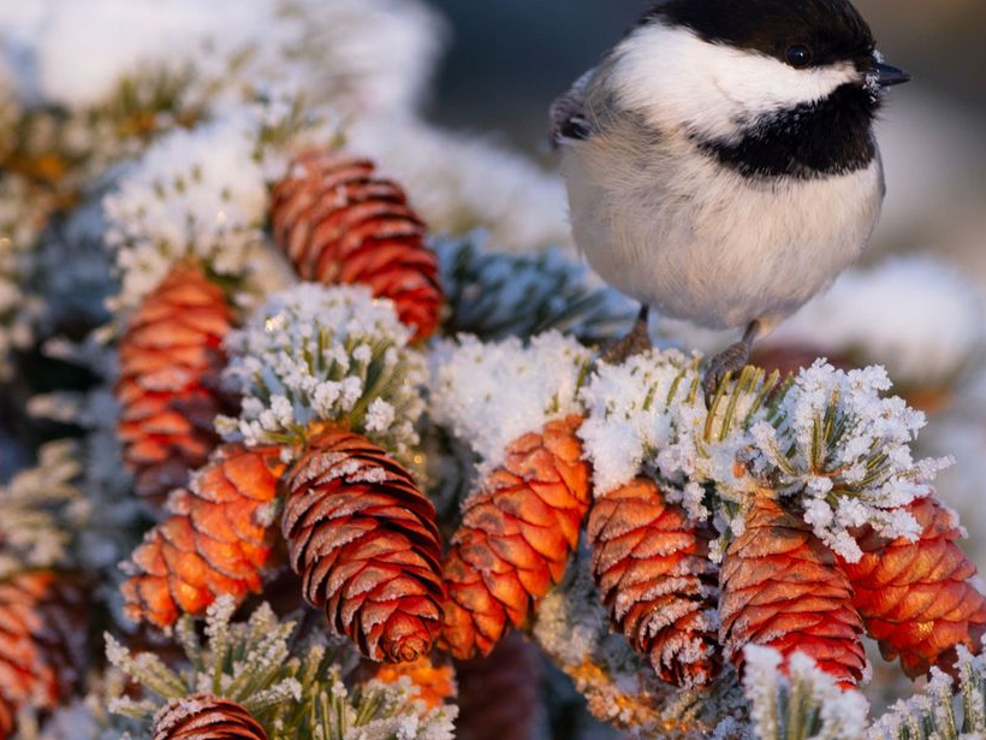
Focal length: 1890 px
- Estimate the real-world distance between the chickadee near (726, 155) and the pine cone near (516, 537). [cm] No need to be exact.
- Approximately 10 centimeters.
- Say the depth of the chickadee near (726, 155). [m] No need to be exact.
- Approximately 0.34 meters.
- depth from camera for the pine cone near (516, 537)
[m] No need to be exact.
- Approximately 0.27 meters.
